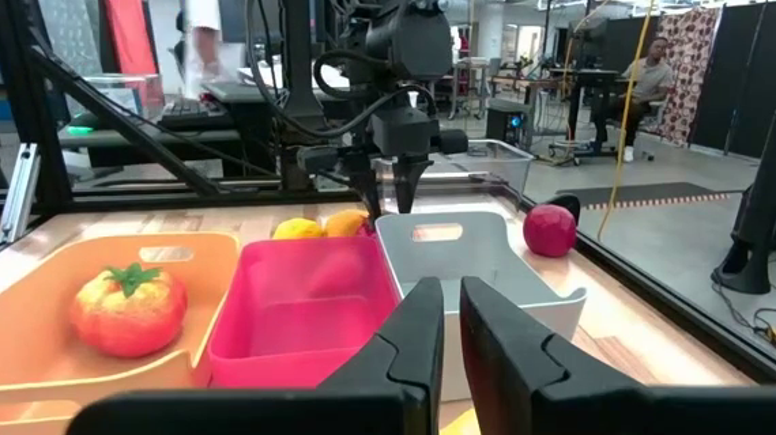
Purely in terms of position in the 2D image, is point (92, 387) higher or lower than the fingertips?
Lower.
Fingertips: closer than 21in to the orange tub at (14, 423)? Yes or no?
Yes.
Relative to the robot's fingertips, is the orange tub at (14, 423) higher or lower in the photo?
Lower.
